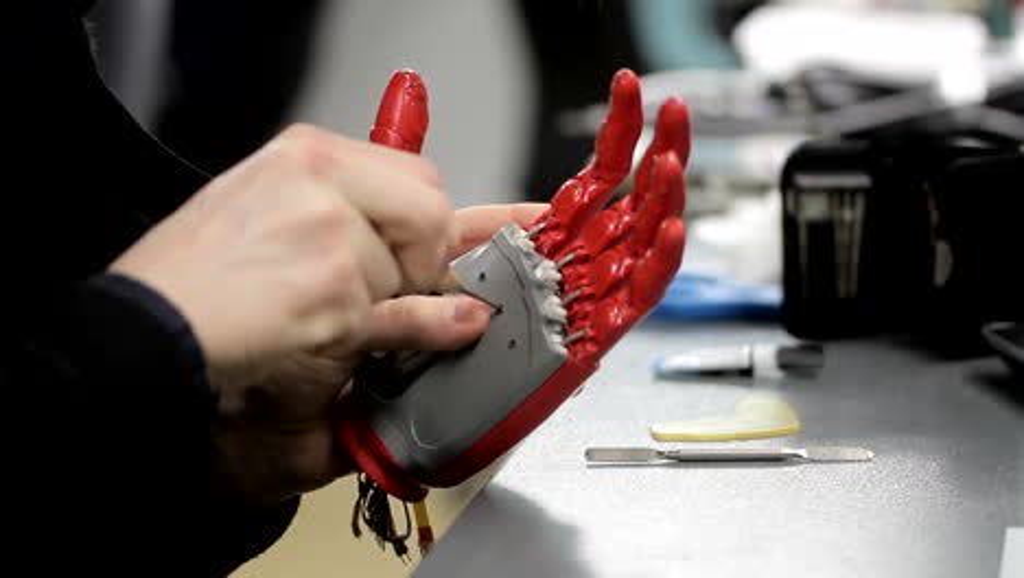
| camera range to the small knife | 1.125 m |
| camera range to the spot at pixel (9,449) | 0.849 m |
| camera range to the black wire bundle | 1.054 m |
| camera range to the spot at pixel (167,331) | 0.848 m |
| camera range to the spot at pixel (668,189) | 0.938 m |
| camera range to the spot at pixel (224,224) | 0.872 m |
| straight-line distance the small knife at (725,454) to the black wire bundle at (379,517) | 0.178 m |
